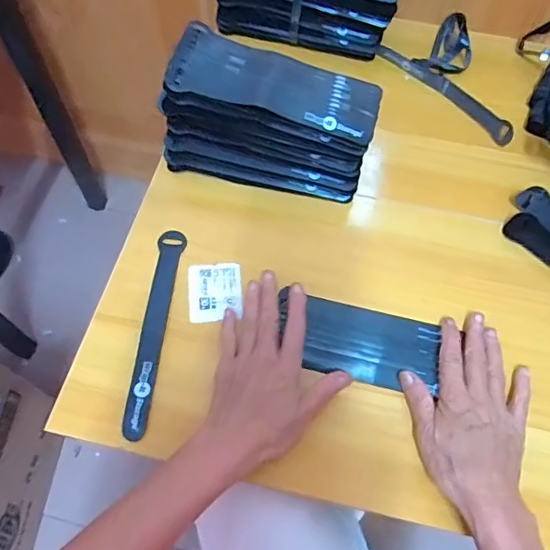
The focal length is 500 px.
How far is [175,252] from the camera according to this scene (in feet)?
1.610

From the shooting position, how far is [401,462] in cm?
40.9

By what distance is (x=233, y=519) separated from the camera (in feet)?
1.359

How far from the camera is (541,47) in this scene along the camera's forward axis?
2.140ft

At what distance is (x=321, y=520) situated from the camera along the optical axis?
0.403 meters

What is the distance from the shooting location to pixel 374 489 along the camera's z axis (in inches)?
15.93

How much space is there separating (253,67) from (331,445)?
1.179ft

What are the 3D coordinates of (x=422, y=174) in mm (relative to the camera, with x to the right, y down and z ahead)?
(168, -115, 572)

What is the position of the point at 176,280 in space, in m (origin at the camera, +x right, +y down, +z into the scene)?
(-0.093, 0.005, 0.475)

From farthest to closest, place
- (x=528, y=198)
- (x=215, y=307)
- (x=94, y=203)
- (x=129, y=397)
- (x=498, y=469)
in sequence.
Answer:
(x=94, y=203) → (x=528, y=198) → (x=215, y=307) → (x=129, y=397) → (x=498, y=469)

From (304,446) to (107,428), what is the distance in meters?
0.163

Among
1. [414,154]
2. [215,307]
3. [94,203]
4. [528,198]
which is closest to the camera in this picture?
[215,307]

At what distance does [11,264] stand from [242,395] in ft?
2.800

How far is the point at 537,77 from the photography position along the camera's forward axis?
617 millimetres

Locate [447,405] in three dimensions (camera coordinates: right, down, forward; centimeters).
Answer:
(14.1, 10.6, 40.7)

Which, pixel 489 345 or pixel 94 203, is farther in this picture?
pixel 94 203

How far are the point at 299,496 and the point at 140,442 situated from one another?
0.137 m

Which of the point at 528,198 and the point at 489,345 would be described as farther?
the point at 528,198

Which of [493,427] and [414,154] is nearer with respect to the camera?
[493,427]

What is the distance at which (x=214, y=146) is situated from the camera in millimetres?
510

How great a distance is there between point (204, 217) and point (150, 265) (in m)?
0.078

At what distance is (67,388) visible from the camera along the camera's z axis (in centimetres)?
42.1

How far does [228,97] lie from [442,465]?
0.364 m
